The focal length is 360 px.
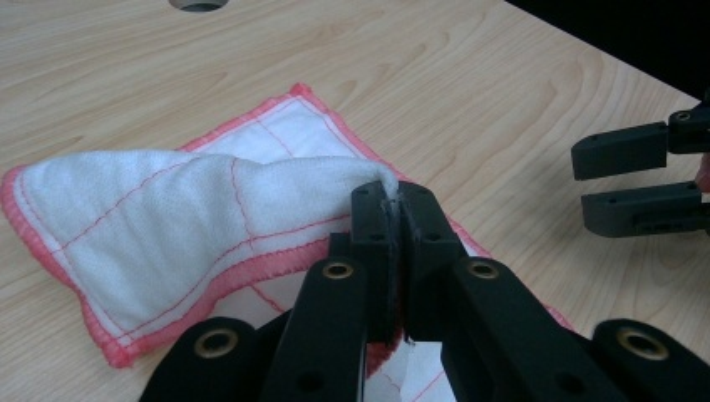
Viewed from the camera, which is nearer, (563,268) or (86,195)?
(86,195)

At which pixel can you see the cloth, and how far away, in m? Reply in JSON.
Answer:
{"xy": [253, 201], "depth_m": 0.122}

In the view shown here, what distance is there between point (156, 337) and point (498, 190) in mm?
194

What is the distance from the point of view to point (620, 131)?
0.599 ft

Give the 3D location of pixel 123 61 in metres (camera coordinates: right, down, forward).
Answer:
(-0.164, -0.099, 0.255)

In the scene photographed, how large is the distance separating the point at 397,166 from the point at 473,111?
8.4cm

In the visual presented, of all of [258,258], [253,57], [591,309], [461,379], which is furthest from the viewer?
[253,57]

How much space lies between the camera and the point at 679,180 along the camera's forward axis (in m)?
0.246

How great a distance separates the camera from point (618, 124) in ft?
0.902

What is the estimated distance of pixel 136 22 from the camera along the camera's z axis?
0.282 meters

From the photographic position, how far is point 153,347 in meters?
0.142

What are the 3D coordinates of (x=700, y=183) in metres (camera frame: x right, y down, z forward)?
(0.178, -0.009, 0.185)

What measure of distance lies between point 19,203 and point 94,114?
0.106 meters

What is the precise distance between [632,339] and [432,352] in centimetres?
10.9

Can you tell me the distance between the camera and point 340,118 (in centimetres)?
24.3

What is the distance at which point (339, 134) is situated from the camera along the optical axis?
0.763 ft

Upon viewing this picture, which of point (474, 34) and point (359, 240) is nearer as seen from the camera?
point (359, 240)

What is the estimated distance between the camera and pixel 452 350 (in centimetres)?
7.4
